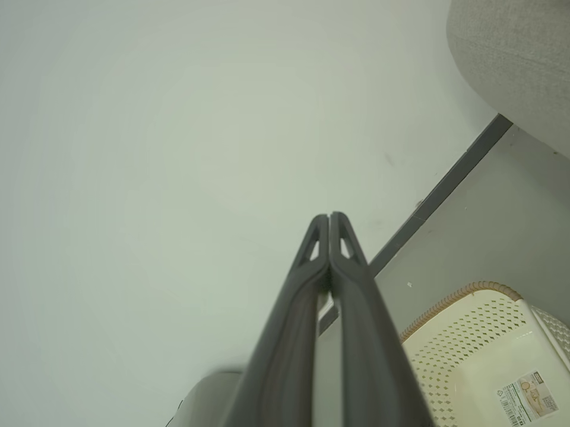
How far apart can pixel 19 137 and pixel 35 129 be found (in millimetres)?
38

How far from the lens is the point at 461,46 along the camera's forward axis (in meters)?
0.301

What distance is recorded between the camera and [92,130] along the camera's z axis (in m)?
0.569

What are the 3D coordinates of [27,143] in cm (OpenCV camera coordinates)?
(-47.6, -13.0, 58.2)

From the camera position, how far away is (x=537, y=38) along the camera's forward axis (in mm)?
187

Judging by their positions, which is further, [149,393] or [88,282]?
[149,393]

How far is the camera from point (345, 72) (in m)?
0.497

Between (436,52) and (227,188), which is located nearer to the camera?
(436,52)

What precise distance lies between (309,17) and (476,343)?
1.908 ft

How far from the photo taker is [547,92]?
19.4 centimetres

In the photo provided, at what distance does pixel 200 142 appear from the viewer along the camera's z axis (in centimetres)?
58.8

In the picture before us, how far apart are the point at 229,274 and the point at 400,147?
1.828ft

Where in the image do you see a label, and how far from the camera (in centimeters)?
(528, 394), 38.5 centimeters

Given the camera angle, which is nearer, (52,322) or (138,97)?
(138,97)

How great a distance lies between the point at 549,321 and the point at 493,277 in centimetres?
19.4

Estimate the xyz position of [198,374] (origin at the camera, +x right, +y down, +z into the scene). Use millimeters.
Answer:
(-346, 657, 1242)

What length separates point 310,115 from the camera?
1.795 ft

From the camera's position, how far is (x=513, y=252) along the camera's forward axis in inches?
18.86
